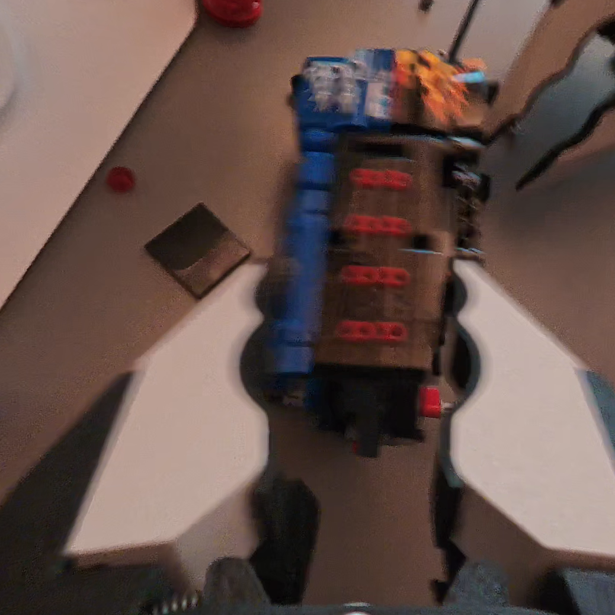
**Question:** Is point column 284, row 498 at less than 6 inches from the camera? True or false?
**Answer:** false

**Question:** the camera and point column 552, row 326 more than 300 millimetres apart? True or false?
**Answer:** false

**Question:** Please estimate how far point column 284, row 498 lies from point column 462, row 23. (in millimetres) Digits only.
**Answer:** 282

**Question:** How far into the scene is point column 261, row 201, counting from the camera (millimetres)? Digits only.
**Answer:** 231

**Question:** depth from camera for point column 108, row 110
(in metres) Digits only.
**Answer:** 0.229

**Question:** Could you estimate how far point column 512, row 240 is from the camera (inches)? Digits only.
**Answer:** 9.7

